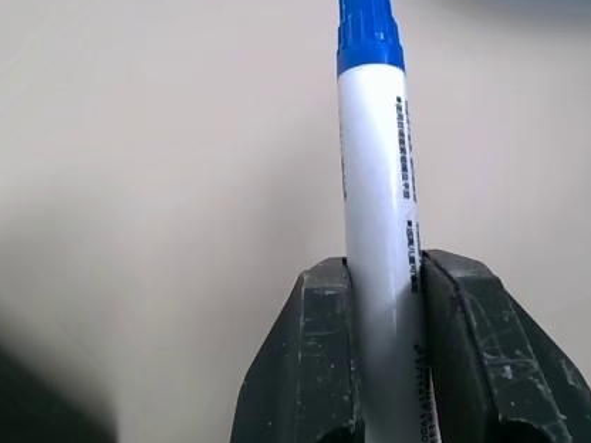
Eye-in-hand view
Prompt: What is the distance between pixel (320, 320) and the marker at (374, 181), measured point to point? In inches, please. Reply in plain English.
Response: Best guess: 1.2in.

Prompt: Depth of pixel (263, 349) from the viewer? In inches, please. Reply in plain English.
Response: That's 3.0in.

Prompt: Find the difference in distance from the camera, the marker at (374, 181) versus pixel (320, 320). In inches, please. Reply in plain English.
Response: It's 0.8in farther away.

Prompt: Say the depth of pixel (431, 411). In inches, please. Reply in plain English.
Response: 3.5in or so.

Prompt: which one is more distant pixel (387, 199) or pixel (550, 375)
Reply in plain English.
Response: It would be pixel (387, 199).

Prompt: How much distance separates the camera from pixel (308, 413)? In inches, please. Reply in plain English.
Response: It's roughly 2.5in from the lens.

